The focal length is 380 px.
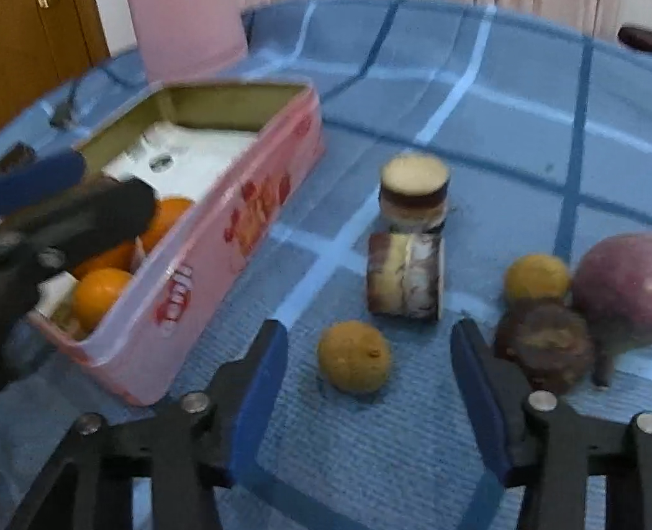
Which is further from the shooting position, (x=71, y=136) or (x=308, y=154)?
(x=71, y=136)

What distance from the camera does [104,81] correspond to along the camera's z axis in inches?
16.16

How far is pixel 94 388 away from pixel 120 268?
0.059 metres

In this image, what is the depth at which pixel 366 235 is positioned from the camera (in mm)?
188

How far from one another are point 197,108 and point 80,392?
0.220 meters

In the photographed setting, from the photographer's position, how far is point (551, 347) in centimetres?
11.2

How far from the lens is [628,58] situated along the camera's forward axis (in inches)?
8.95

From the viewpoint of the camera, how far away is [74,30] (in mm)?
744

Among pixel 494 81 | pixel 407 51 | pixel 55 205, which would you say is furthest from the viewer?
pixel 407 51

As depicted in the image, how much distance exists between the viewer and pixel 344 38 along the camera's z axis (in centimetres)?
35.4

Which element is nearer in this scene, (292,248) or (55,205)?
(55,205)

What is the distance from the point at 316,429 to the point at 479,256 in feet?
0.353

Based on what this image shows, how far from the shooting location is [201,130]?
283 mm

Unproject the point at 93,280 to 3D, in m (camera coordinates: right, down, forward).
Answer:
(-0.102, 0.009, 0.144)

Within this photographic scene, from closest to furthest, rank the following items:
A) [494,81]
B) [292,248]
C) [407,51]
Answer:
[292,248]
[494,81]
[407,51]

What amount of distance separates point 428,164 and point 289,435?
5.36 inches

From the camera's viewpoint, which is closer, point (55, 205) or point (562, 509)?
point (562, 509)

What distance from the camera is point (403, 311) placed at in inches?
5.53

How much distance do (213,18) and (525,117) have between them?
0.342 metres

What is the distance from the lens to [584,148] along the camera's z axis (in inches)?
8.53

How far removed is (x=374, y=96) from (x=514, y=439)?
28.7cm

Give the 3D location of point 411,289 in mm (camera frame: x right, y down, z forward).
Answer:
(30, 9, 134)

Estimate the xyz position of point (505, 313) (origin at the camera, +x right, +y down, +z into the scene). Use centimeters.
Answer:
(6.8, 2.0, 13.4)
